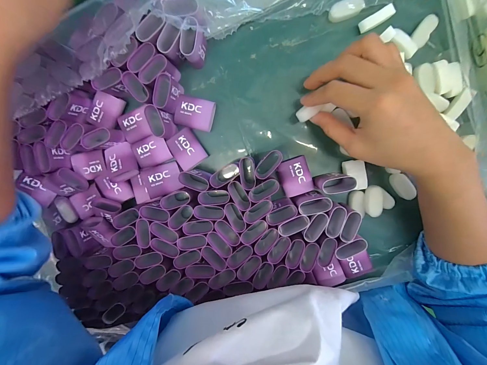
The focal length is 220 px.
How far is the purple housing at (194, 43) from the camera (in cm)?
23.8
